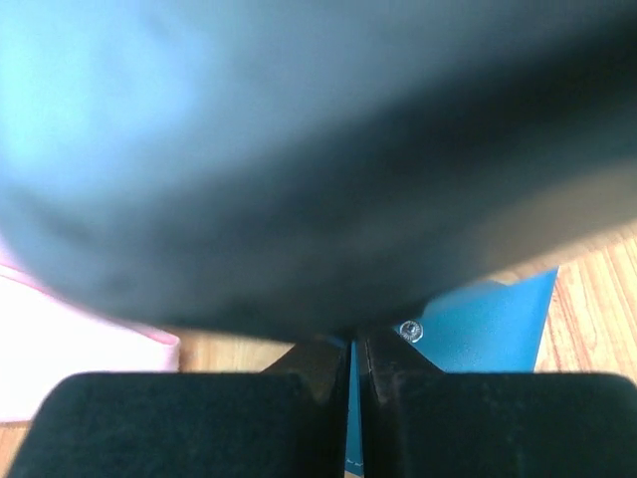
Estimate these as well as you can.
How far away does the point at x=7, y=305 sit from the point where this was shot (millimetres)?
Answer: Measured from the camera, the point at x=7, y=305 is 223 millimetres away.
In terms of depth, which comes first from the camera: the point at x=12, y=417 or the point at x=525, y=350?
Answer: When the point at x=12, y=417 and the point at x=525, y=350 are compared by distance to the camera, the closer is the point at x=525, y=350.
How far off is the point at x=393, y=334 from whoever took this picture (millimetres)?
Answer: Relative to the camera, the point at x=393, y=334 sits at a depth of 101 millimetres.
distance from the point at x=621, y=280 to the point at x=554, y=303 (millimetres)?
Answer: The direct distance between the point at x=621, y=280 and the point at x=554, y=303 works out to 30 millimetres.
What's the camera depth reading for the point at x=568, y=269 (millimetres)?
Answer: The point at x=568, y=269 lies at roughly 174 millimetres from the camera.
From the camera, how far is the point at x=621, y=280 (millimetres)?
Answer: The point at x=621, y=280 lies at roughly 166 millimetres from the camera.
